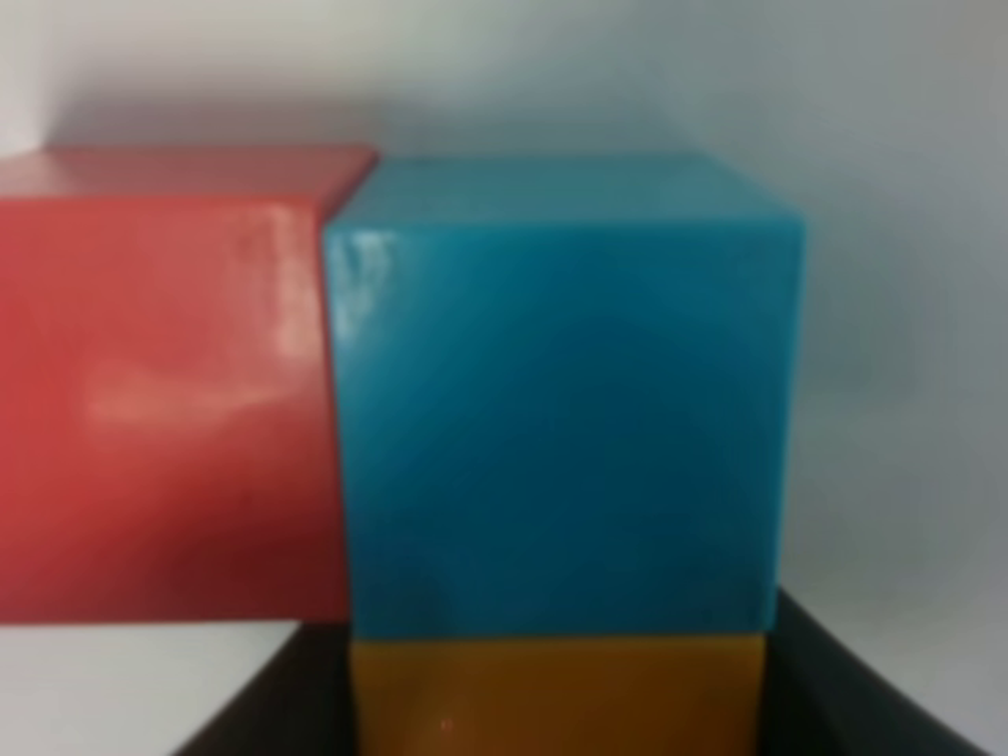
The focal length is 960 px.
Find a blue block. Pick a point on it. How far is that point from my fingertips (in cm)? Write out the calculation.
Where the fingertips would meet: at (527, 618), depth ≈ 12.0 cm
Blue block: at (566, 394), depth ≈ 8.3 cm
Forward = object depth − fingertip depth = 8.3 − 12.0 = -3.7 cm
Right of the fingertips ≈ 0.3 cm
Down from the fingertips ≈ -2.9 cm
Straight-line distance = √(forward² + right² + down²) = √((-3.7)² + 0.3² + (-2.9)²) = 4.7 cm
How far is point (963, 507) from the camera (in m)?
0.133
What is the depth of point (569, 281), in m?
0.079
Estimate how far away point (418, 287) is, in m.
0.080
